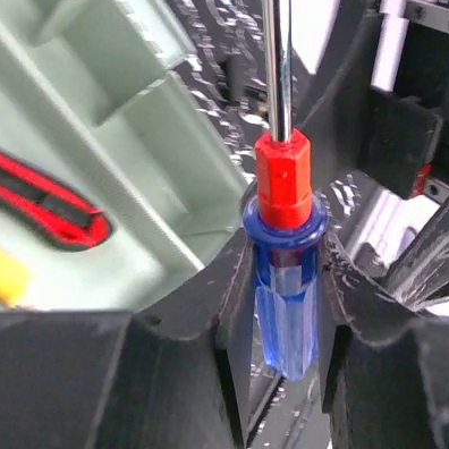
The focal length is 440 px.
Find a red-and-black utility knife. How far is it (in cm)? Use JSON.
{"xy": [74, 225], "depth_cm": 30.2}
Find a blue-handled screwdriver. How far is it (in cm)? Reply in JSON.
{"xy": [285, 217], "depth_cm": 11.8}
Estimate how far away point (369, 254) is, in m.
0.759
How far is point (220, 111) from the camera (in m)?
0.606
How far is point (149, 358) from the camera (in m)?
0.042
